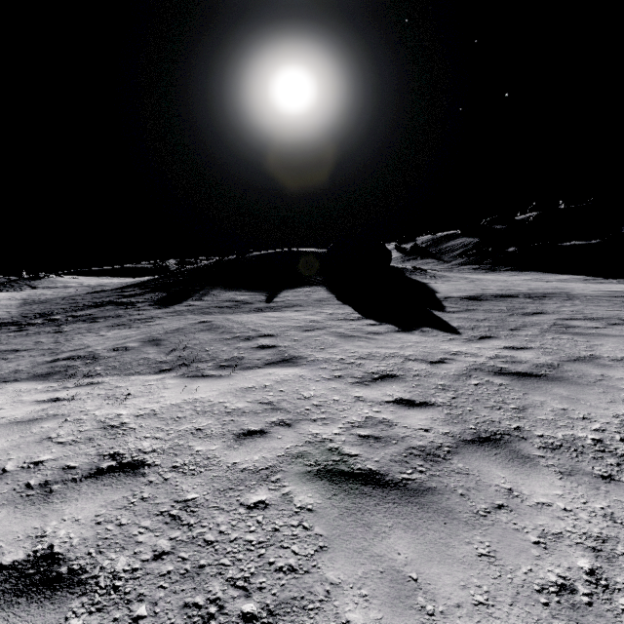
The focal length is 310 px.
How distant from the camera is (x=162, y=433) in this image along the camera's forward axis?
3709 mm

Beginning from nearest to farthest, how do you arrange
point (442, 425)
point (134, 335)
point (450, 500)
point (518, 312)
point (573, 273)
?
1. point (450, 500)
2. point (442, 425)
3. point (134, 335)
4. point (518, 312)
5. point (573, 273)

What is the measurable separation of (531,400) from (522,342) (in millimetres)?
3522

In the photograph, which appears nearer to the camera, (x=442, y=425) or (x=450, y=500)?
(x=450, y=500)

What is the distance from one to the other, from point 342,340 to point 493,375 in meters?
3.65

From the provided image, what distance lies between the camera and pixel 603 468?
10.3 feet

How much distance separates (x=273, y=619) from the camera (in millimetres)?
1807

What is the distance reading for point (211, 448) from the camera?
3.41m

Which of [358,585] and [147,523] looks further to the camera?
[147,523]

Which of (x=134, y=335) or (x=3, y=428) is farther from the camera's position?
(x=134, y=335)

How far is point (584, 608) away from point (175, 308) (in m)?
16.4

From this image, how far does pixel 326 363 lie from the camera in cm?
646

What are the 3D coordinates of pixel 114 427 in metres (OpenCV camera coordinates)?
(-2.42, 1.42, 3.83)

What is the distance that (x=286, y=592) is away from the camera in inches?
76.9

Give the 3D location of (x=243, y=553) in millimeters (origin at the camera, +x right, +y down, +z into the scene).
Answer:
(-486, 1705, 2205)

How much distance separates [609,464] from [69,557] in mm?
4822

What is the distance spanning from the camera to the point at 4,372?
7.89 meters

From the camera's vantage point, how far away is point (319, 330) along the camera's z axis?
9.50m

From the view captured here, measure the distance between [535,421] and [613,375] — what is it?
2.63 m

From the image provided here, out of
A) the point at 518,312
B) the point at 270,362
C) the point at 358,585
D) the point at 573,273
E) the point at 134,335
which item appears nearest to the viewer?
the point at 358,585

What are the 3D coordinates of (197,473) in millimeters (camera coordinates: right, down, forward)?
(-1104, 1555, 3006)

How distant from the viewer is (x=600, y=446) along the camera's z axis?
3477 millimetres

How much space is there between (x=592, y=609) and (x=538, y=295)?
1555 centimetres
